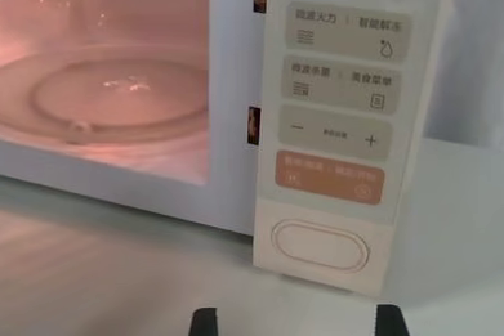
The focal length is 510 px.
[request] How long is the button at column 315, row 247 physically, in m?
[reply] 0.058 m
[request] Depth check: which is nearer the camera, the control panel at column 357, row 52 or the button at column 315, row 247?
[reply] The control panel
